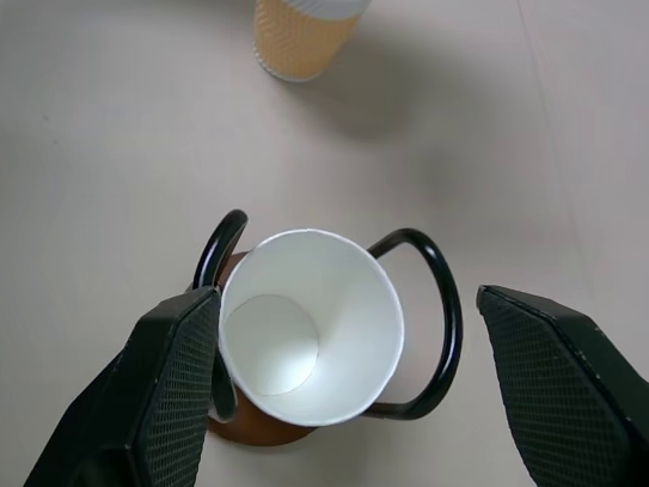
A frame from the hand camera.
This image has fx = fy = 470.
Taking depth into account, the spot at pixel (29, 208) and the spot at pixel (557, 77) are 41.2 cm apart.
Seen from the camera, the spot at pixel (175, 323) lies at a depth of 7.7 cm.
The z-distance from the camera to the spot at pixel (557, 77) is 40.9 cm.
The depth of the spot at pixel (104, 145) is 26.4 cm.
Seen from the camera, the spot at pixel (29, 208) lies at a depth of 24.2 cm.
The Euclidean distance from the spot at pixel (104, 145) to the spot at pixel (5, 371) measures 13.0 cm.
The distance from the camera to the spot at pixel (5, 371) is 22.1 cm.
